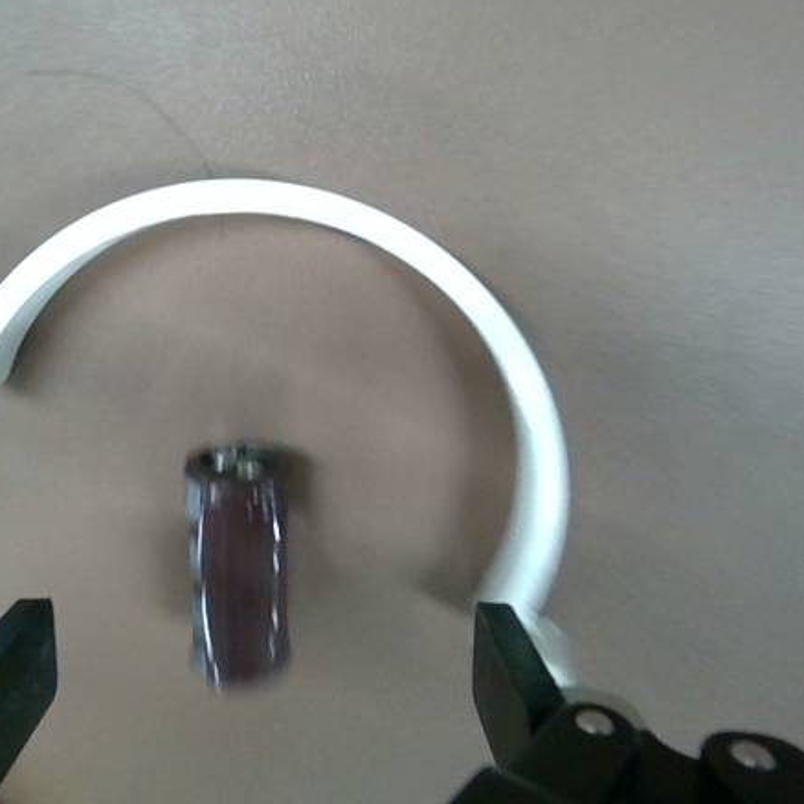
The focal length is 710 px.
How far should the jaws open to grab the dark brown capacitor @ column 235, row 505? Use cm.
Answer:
2.5 centimeters.
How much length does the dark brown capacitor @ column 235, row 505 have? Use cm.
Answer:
6.5 centimeters.
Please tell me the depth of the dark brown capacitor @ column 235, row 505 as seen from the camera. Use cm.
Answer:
18.2 centimeters.
